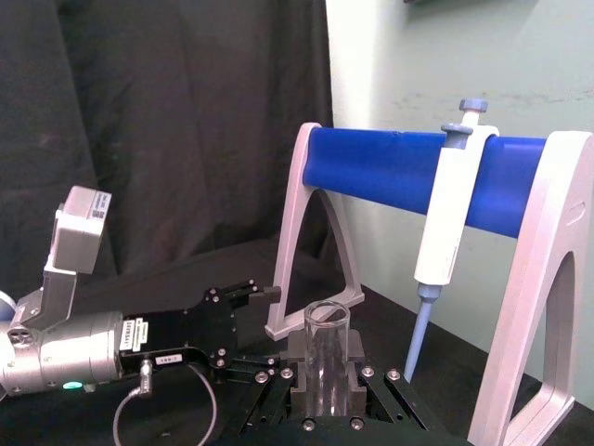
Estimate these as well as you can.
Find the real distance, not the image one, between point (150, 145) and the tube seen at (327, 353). 25 inches.
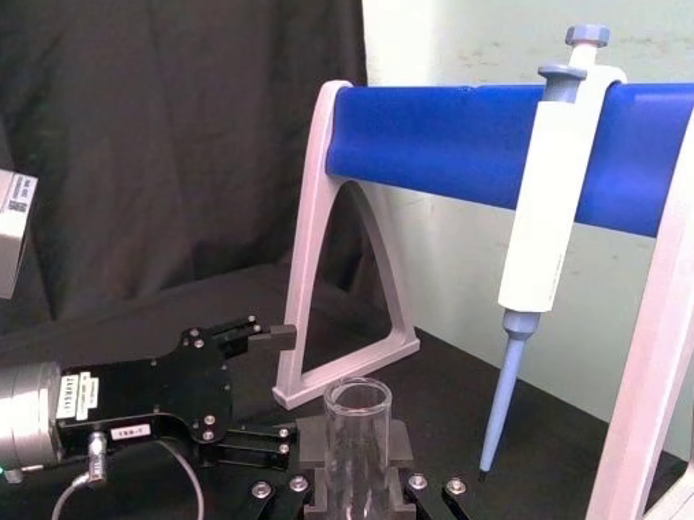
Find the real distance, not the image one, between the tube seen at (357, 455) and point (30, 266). 25 inches.
